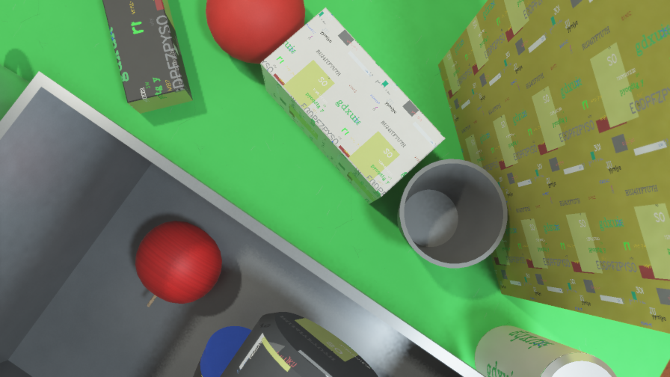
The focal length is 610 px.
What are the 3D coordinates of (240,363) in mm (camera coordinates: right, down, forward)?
(-49, 92, 317)

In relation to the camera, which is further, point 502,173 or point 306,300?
point 306,300

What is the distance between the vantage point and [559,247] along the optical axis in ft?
1.18

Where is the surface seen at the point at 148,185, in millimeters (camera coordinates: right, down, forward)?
(-148, -3, 482)

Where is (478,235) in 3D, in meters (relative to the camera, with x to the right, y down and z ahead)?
(0.105, 0.035, 0.446)

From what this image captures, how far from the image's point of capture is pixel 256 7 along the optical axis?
433mm

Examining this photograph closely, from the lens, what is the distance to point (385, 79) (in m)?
0.42

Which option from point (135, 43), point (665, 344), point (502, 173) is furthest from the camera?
point (665, 344)

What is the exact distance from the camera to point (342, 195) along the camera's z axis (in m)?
0.49

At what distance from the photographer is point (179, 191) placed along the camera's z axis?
0.48 meters

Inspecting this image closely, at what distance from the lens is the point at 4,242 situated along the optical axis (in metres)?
0.33

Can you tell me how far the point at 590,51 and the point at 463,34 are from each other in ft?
0.53

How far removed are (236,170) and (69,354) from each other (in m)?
0.19

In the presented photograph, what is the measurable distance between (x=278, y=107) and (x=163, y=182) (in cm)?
11.0

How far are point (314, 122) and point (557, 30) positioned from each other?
17.6cm

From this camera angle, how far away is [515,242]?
0.43 m

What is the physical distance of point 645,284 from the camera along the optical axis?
27.8 cm

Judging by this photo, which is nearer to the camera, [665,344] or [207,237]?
[207,237]

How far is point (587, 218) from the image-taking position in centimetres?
31.7

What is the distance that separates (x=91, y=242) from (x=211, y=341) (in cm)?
15.1

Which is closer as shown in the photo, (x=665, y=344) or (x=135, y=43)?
(x=135, y=43)

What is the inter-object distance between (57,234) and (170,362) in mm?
139

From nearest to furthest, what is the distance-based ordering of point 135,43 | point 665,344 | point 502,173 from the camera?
1. point 502,173
2. point 135,43
3. point 665,344
